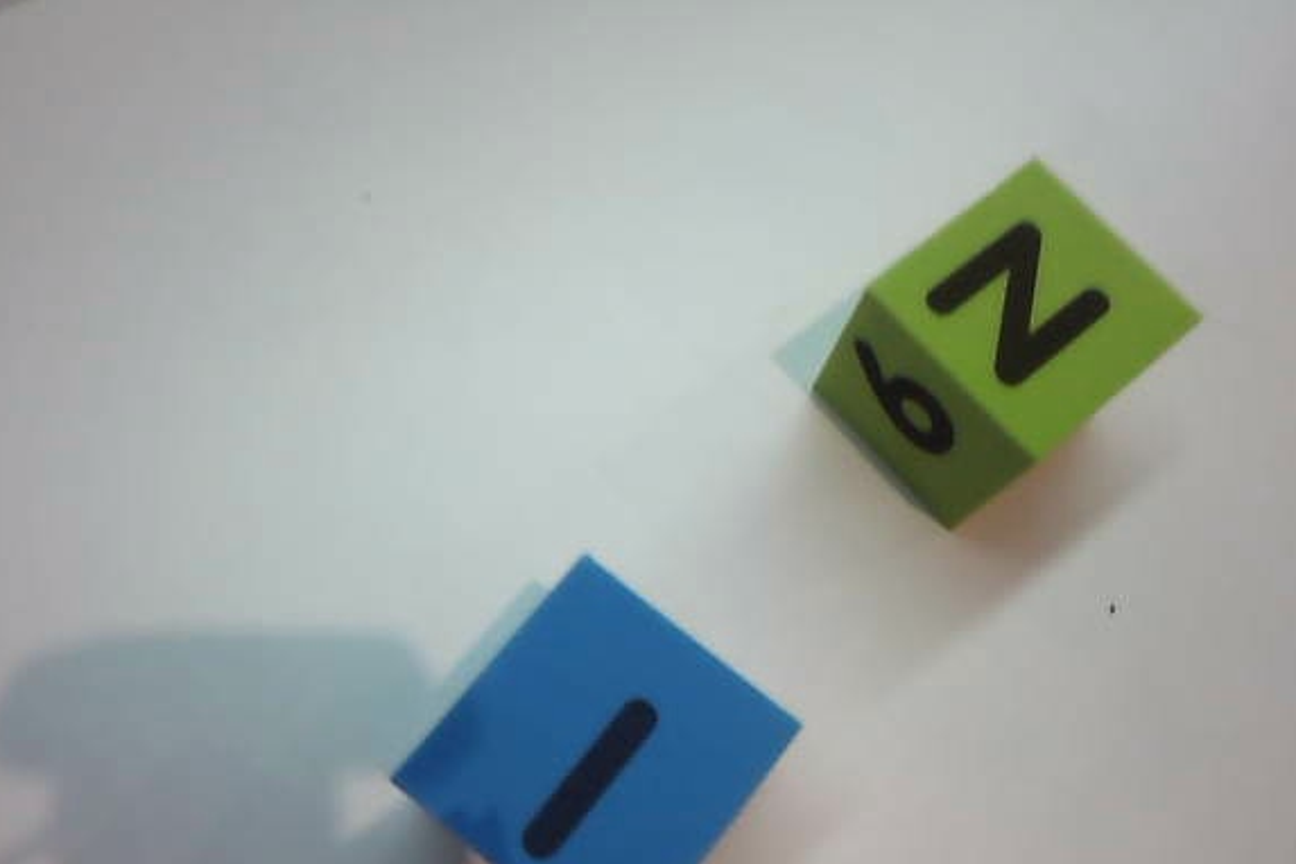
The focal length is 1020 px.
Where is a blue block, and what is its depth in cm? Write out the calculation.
Location: (598, 772)
Opposite edges: (488, 668), (709, 844)
Span in the image = sqrt((709 - 488)^2 + (844 - 668)^2) = 283 px
True span: about 4.7 cm
Distance = focal length * true span / span in the image = 1020 * 4.7 / 283 = 16.9 cm
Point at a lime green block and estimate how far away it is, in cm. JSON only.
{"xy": [1000, 335], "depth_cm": 20.4}
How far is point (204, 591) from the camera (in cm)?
22.4
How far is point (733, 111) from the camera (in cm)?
27.4
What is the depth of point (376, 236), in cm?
25.4
